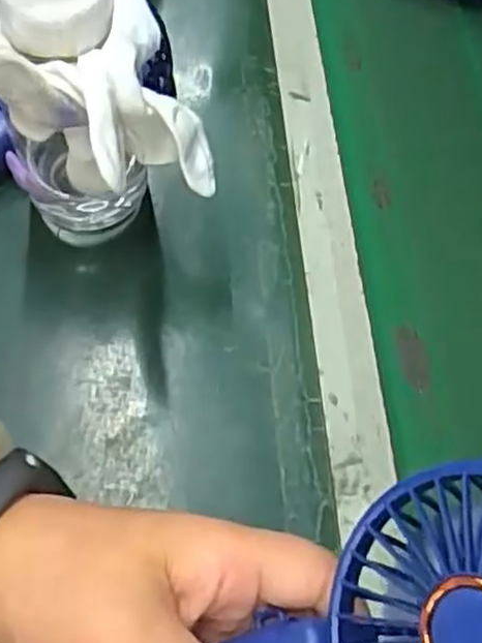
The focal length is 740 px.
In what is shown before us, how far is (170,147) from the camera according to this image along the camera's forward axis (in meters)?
0.31

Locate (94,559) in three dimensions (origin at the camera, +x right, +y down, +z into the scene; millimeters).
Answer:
(-45, 72, 245)

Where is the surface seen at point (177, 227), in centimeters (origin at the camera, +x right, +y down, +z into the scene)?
(-3.4, -5.1, 39.6)

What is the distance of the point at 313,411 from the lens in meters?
0.36

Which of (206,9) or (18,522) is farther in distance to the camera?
(206,9)

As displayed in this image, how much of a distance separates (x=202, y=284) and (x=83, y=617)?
0.598ft

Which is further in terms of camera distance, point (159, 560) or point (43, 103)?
point (43, 103)

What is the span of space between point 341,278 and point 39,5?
0.21 metres

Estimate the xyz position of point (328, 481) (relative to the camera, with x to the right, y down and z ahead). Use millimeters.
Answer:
(40, 71, 353)

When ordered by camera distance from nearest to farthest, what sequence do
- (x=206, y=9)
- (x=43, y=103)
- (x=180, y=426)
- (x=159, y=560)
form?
(x=159, y=560)
(x=43, y=103)
(x=180, y=426)
(x=206, y=9)

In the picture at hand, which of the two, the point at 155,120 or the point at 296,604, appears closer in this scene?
the point at 296,604

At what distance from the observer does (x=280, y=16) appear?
487mm

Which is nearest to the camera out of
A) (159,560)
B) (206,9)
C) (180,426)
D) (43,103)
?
(159,560)

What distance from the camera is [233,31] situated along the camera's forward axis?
1.465 ft

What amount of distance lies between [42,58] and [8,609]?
19.0 cm

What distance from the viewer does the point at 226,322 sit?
1.229ft

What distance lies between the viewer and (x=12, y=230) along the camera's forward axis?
1.298 ft

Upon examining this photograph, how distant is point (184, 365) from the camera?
0.37m

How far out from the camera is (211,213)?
15.71 inches

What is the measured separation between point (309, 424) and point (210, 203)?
129 mm

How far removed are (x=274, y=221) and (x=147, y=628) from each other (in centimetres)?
22.5

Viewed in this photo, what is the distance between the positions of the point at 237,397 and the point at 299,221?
0.346 ft

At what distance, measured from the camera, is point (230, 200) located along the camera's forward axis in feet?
1.32
